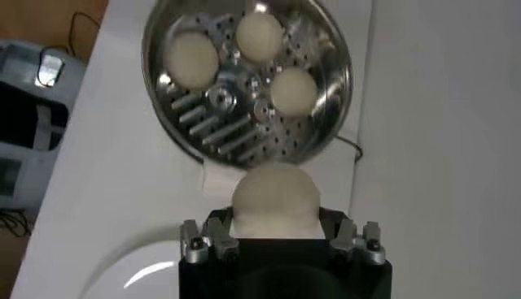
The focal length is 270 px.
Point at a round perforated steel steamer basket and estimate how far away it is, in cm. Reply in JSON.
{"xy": [223, 120], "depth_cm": 41.0}
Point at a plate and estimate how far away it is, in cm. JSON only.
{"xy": [142, 276], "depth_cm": 46.9}
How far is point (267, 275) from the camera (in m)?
0.130
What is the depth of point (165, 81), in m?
0.390
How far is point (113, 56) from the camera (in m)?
0.521
